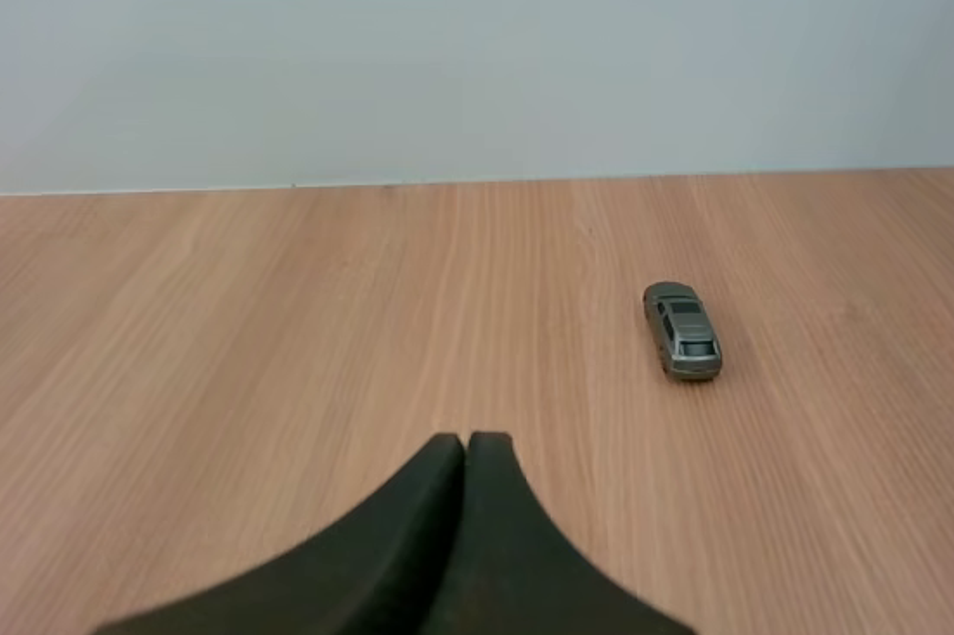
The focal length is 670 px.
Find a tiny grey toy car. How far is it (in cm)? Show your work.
Pixel: (676, 315)
Edges: (655, 340), (708, 322)
Size in the image = sqrt((708 - 655)^2 + (340 - 322)^2) = 56 px
Real size ≈ 2.6 cm
Depth = focal length * real size / size in the image = 670 * 2.6 / 56 = 31.1 cm
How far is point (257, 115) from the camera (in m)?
0.46
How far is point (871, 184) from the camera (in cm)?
46.8
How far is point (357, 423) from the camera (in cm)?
29.8
